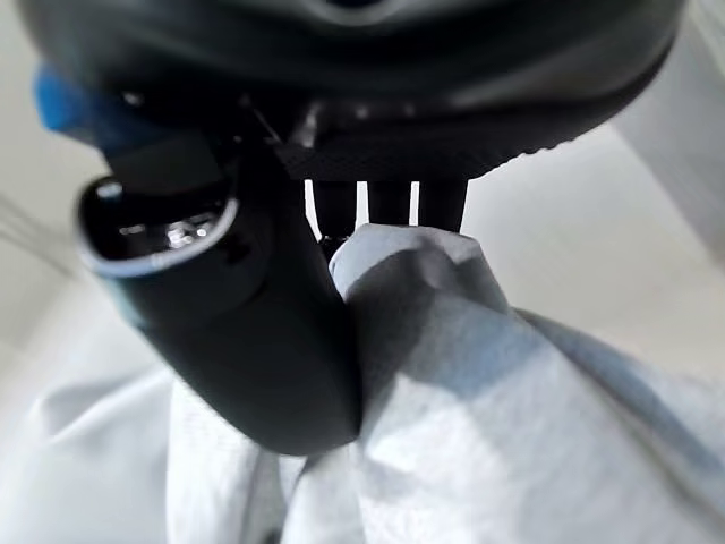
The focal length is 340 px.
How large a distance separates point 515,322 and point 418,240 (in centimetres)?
3.4

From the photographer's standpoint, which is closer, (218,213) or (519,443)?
(218,213)

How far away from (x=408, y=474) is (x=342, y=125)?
7.7 centimetres

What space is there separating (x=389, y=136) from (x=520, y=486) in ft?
0.25

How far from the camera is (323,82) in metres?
0.06

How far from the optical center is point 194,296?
0.06 metres

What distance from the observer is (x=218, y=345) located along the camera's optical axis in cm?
6.4

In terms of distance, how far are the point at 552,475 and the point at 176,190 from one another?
92mm

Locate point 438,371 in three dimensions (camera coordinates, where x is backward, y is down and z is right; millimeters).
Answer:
(-82, 21, 19)

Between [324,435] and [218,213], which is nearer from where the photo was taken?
[218,213]

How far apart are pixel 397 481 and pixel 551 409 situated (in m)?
0.04

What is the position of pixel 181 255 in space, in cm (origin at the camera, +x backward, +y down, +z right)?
(-5.2, -0.4, -2.8)

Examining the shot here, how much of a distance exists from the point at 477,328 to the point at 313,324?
0.135 ft

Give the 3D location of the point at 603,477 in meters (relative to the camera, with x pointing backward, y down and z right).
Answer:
(-0.072, 0.041, 0.051)

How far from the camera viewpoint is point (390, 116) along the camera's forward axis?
6.2 centimetres

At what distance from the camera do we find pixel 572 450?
75 millimetres

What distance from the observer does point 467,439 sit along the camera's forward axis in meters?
0.08

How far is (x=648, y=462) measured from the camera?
0.08 meters

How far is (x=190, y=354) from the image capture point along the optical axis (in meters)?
0.06

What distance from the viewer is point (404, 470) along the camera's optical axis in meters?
0.08
